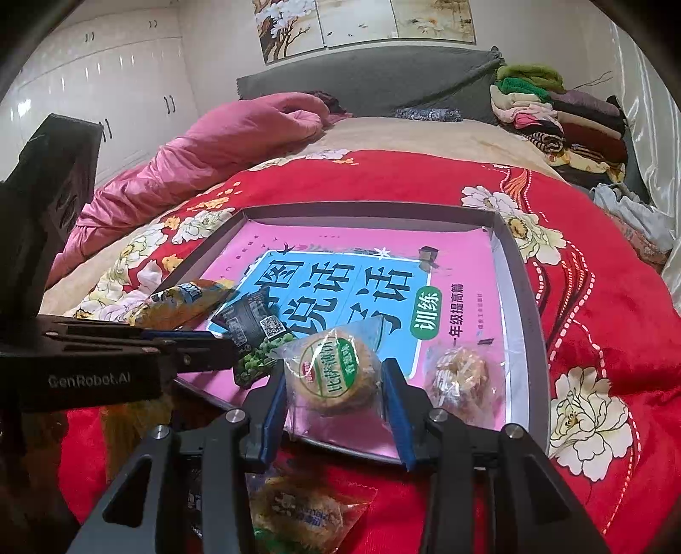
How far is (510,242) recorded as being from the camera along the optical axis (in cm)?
18.2

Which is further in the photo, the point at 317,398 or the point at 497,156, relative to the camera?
the point at 497,156

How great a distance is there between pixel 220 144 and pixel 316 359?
75.3cm

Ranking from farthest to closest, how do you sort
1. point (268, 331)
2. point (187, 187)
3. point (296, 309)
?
1. point (187, 187)
2. point (296, 309)
3. point (268, 331)

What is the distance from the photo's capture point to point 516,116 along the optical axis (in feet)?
3.02

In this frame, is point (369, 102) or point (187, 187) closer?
point (187, 187)

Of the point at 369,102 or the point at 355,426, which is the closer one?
the point at 355,426

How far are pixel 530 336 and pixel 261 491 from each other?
6.34 inches

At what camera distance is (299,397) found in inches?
4.14

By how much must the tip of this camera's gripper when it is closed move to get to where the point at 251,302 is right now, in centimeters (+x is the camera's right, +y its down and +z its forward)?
(-6.0, -3.3, 4.3)

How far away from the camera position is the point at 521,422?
0.10 m

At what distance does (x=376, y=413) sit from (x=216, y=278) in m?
0.21

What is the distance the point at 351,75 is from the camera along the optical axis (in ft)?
4.66

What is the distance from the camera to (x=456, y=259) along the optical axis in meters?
0.21

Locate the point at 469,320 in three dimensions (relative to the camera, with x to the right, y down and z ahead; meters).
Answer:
(0.091, 0.015, 0.163)

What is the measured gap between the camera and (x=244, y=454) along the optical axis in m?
0.06

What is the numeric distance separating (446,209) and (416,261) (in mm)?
70

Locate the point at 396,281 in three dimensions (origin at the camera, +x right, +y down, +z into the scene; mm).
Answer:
(47, -14, 205)

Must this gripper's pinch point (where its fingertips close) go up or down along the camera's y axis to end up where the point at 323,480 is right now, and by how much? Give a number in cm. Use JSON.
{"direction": "down", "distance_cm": 4.9}

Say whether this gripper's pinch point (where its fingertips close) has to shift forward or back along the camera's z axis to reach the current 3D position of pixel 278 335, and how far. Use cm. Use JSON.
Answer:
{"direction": "forward", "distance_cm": 3.1}

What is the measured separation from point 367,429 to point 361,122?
1535 mm

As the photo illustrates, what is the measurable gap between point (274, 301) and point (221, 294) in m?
0.05

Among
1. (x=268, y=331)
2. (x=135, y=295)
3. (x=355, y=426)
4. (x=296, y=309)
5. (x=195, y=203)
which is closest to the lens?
(x=355, y=426)

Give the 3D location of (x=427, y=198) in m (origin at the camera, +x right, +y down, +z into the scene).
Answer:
(0.121, -0.134, 0.319)

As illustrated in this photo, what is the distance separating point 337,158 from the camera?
51.9cm

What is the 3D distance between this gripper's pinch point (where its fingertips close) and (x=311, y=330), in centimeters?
5.8

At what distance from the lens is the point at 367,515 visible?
9.0 centimetres
